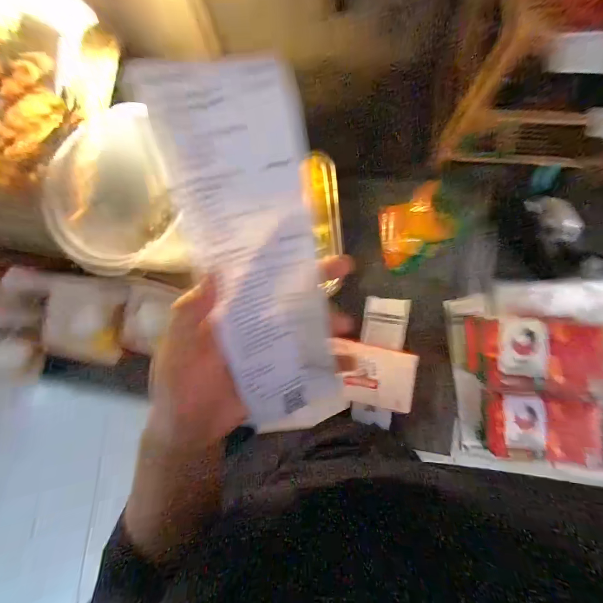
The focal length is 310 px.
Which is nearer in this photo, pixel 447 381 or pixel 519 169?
pixel 519 169

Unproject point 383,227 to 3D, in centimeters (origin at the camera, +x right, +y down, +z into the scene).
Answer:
(16.7, -14.9, 63.1)

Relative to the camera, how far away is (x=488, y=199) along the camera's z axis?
1.932ft

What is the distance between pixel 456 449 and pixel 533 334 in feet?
0.909

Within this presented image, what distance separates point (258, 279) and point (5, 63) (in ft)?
2.013

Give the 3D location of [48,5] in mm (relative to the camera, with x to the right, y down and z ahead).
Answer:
(-399, -465, 491)

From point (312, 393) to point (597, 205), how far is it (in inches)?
28.79

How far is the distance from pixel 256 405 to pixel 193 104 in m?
0.200

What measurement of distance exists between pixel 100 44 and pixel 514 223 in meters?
0.836

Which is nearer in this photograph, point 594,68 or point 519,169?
point 594,68

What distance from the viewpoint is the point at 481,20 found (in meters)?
0.460

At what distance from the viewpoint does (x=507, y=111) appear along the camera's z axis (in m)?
0.497

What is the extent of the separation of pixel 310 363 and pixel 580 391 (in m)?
0.504

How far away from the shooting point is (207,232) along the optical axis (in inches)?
7.40

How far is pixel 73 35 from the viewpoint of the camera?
1.738 ft

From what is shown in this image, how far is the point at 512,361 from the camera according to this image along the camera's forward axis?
498mm

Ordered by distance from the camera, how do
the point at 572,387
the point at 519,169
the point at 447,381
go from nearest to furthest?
the point at 572,387 < the point at 519,169 < the point at 447,381

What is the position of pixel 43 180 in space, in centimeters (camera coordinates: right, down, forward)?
(-44.4, -20.8, 53.7)

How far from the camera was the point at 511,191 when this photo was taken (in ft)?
1.859

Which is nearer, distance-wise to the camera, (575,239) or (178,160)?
(178,160)

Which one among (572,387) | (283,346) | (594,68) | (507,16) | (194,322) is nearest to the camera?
(194,322)

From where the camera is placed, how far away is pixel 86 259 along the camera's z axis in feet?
1.622

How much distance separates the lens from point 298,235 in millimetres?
210
